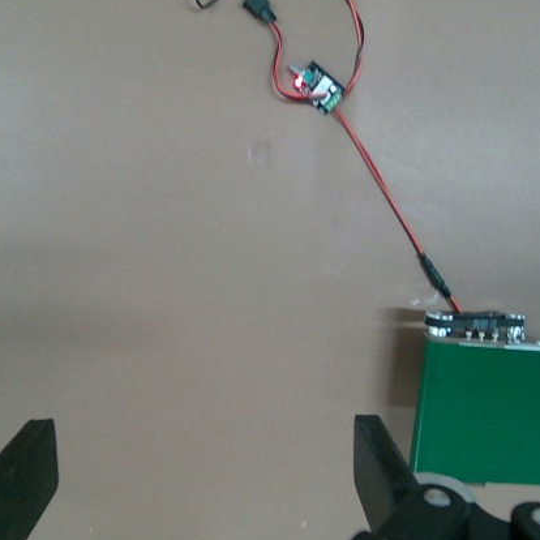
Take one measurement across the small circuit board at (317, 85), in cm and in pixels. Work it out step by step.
Real span ≈ 5.6 cm
Opposite edges: (299, 68), (337, 104)
Span in the image = sqrt((337 - 299)^2 + (104 - 68)^2) = 52 px
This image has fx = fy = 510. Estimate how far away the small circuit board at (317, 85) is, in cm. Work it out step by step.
Depth = focal length * real span / span in the image = 510 * 5.6 / 52 = 54.9 cm
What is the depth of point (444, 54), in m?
0.558
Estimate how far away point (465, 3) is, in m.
0.555
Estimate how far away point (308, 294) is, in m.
0.573
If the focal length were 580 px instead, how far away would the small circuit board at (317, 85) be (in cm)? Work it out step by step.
Depth = focal length * real span / span in the image = 580 * 5.6 / 52 = 62.5 cm
